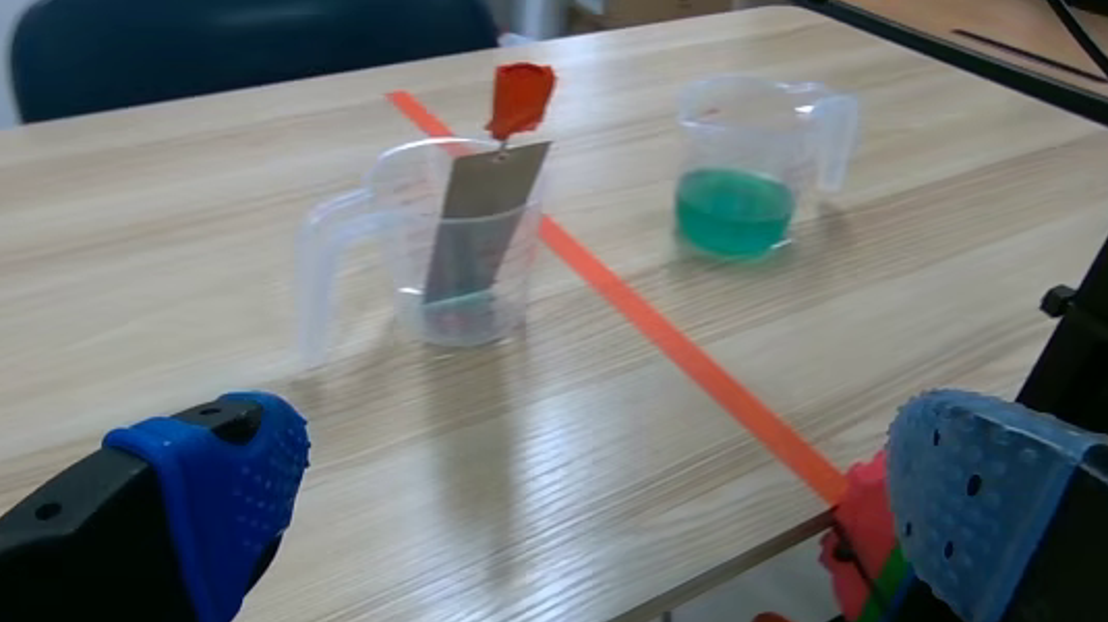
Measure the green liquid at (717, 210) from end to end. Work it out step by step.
Real size ~ 7.1 cm
Opposite edges: (676, 202), (787, 225)
Apparent size = sqrt((787 - 676)**2 + (225 - 202)**2) = 113 px
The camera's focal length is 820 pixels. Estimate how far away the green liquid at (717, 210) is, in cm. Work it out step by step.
Depth = focal length * real size / apparent size = 820 * 7.1 / 113 = 51.5 cm
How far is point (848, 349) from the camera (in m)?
0.46
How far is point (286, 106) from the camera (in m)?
0.68
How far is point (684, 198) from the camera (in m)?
0.52
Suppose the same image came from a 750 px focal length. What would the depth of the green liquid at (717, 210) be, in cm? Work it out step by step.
Depth = focal length * real size / apparent size = 750 * 7.1 / 113 = 47.1 cm
